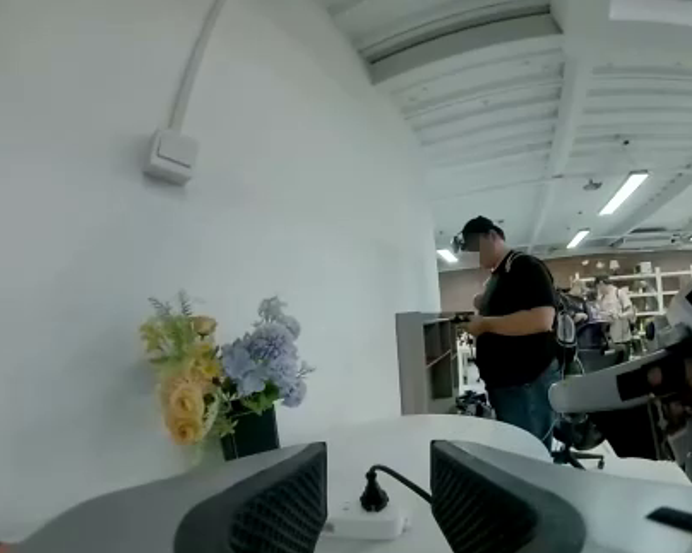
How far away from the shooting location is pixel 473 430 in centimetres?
47.4

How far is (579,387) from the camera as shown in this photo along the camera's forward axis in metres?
0.134

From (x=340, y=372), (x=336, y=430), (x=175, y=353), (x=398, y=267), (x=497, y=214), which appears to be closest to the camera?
(x=175, y=353)

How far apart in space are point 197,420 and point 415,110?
243.0 centimetres

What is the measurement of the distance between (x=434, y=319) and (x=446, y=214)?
2.640 meters

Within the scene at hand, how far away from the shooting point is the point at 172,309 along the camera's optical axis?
0.434m

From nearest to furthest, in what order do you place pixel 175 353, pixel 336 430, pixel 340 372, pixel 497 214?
pixel 175 353 < pixel 336 430 < pixel 340 372 < pixel 497 214

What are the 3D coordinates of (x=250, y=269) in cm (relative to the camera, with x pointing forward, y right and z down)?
(60.1, -22.2, -1.9)

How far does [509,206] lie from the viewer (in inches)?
129.63

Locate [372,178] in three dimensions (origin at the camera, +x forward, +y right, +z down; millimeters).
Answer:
(1289, 126, -496)

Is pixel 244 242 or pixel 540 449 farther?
pixel 244 242

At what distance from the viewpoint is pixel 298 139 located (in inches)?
32.41

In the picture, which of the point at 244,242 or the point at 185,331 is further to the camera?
the point at 244,242

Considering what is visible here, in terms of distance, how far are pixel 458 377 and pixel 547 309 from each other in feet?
3.290

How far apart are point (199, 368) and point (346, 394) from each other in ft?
2.017

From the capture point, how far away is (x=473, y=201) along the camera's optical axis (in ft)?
10.688

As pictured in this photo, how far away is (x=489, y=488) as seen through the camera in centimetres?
4.8

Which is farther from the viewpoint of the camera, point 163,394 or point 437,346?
point 437,346

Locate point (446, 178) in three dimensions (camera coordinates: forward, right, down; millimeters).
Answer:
(2871, 1145, -1182)

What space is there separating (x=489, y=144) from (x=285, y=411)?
9.375 feet

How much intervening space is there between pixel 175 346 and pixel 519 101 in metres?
2.674

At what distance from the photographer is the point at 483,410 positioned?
1142 millimetres

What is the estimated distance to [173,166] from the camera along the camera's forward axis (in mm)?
434
